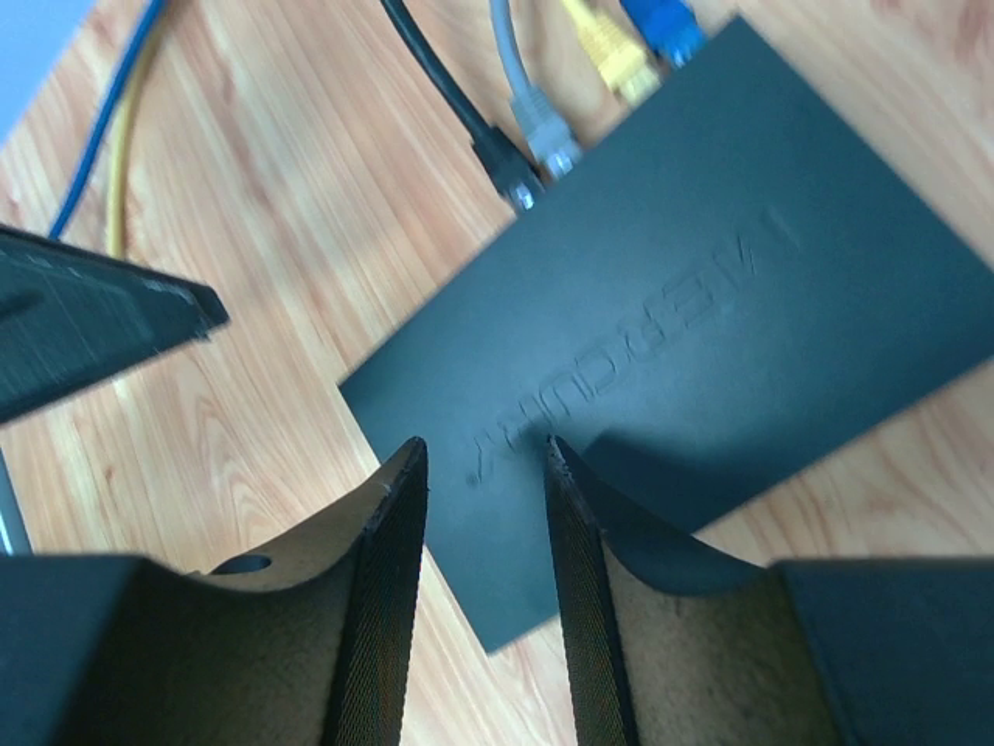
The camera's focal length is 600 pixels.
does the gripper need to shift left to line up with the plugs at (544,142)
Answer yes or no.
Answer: no
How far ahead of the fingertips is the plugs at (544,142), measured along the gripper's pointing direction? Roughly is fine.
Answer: 3 in
